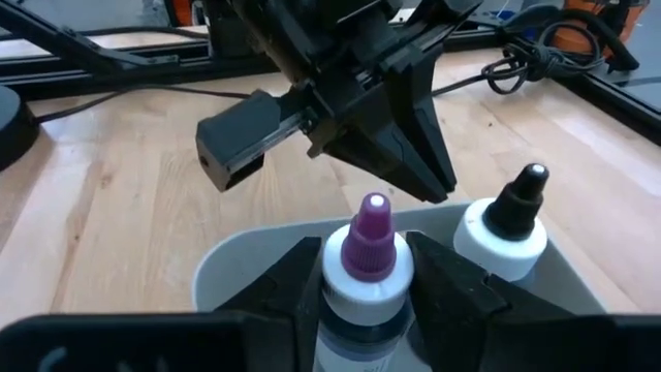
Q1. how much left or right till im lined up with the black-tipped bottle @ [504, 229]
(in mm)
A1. Approximately 45 millimeters right.

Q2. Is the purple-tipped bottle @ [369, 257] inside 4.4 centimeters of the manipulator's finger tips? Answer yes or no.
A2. Yes.

